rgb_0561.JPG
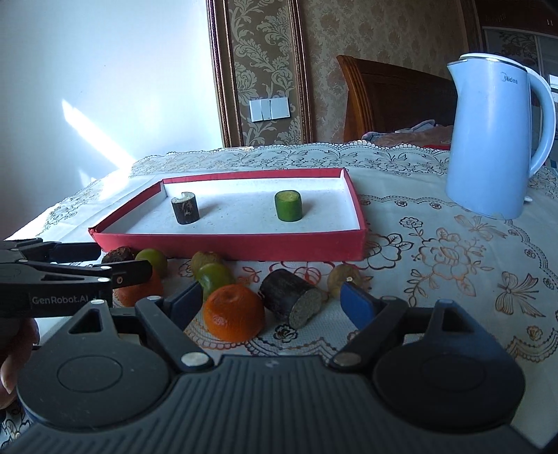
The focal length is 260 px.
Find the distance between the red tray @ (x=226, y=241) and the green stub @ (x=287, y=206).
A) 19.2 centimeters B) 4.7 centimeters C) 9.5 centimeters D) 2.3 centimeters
C
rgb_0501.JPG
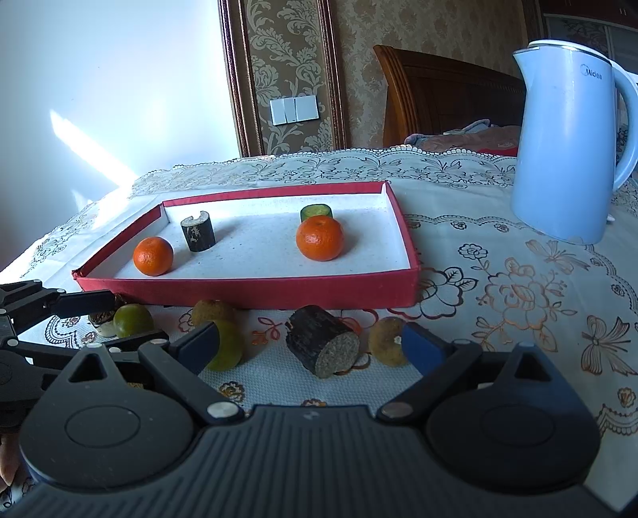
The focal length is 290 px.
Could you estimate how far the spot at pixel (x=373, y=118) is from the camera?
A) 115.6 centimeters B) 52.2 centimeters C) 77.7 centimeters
A
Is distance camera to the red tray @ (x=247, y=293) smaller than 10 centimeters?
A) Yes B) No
B
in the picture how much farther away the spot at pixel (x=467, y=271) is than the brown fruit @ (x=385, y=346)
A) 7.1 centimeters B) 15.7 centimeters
A
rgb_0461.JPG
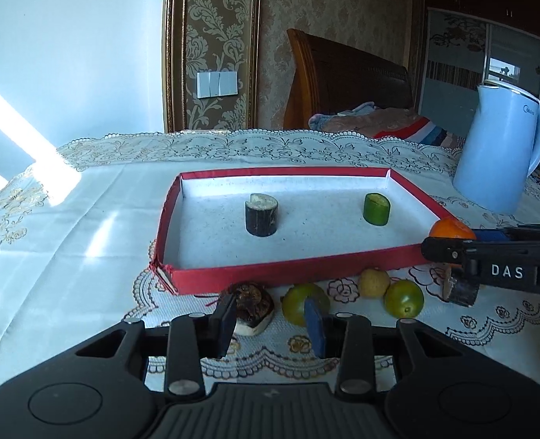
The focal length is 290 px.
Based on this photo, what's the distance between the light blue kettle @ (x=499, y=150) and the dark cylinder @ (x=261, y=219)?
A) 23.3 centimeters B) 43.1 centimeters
B
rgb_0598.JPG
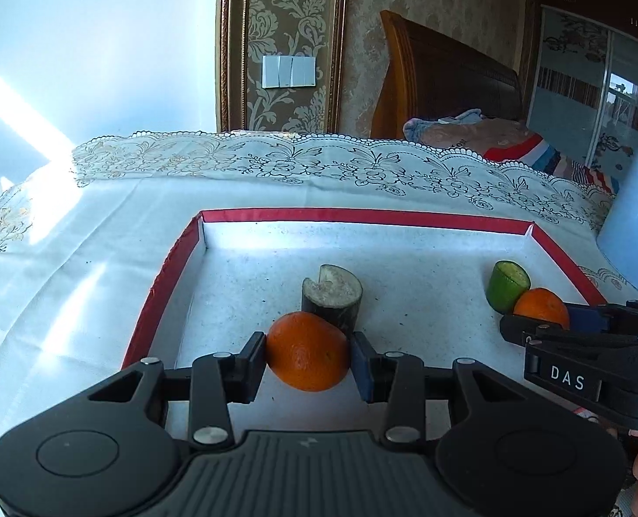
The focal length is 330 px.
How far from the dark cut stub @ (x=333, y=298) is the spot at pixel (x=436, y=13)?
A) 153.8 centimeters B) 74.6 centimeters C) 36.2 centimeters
A
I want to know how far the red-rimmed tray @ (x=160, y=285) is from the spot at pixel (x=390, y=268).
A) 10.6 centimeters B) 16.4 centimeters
B
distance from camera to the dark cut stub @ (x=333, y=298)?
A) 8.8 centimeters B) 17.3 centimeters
B
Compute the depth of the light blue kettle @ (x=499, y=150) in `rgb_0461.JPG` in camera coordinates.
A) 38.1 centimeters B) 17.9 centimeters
A
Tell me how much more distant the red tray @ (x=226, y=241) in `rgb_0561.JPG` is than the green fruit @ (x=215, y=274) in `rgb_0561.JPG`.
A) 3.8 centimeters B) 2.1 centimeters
A
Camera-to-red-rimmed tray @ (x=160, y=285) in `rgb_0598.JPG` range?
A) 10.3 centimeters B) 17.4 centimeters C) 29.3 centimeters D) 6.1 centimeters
B
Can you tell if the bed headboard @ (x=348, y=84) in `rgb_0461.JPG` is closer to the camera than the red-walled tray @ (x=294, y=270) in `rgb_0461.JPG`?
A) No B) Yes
A
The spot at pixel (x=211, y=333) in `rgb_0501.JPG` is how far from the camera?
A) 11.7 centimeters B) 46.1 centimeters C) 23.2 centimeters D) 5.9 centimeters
A
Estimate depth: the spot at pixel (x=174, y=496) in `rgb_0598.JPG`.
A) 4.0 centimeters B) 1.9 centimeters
A
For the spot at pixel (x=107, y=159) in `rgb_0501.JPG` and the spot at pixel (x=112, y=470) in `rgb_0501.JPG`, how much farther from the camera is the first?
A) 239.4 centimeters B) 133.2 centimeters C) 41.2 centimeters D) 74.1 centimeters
D
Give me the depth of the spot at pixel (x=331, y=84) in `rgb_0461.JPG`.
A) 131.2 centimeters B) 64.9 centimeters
A
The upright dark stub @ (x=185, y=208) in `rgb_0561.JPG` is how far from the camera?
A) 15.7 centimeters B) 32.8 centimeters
B
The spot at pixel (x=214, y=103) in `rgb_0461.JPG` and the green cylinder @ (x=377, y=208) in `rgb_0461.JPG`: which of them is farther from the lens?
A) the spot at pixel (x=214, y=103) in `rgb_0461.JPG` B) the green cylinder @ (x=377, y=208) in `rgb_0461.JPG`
A
